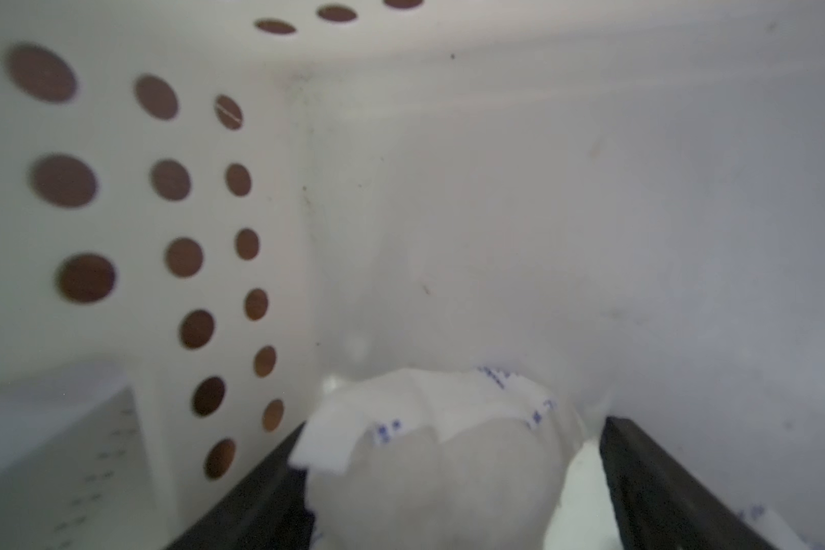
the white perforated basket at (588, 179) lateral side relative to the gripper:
Right.
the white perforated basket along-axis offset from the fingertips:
26 mm.
